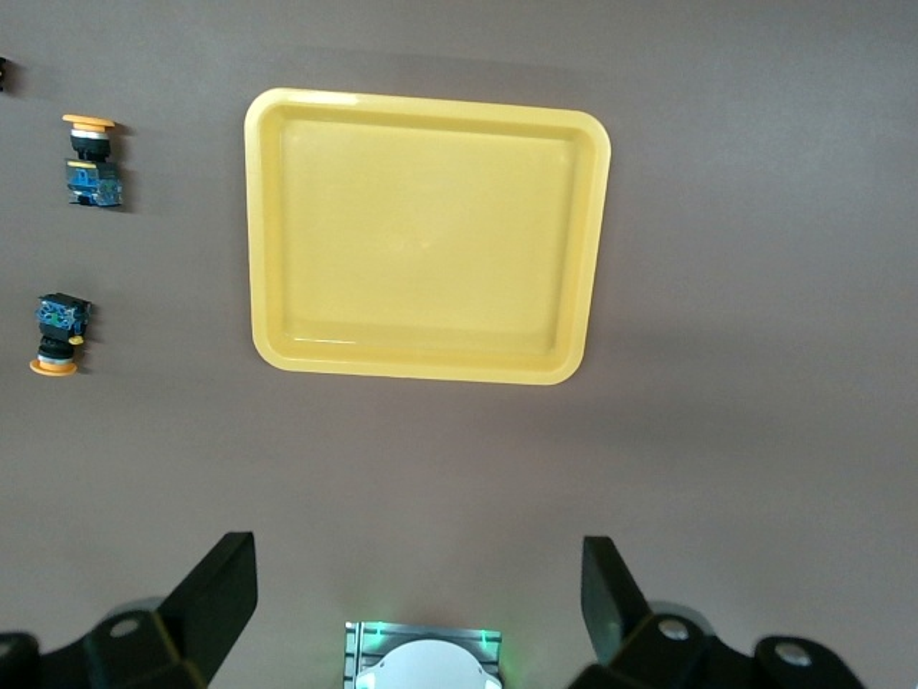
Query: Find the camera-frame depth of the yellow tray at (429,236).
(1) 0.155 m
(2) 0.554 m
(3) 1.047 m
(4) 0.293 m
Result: (2)
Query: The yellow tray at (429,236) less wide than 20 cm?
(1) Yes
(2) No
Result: (2)
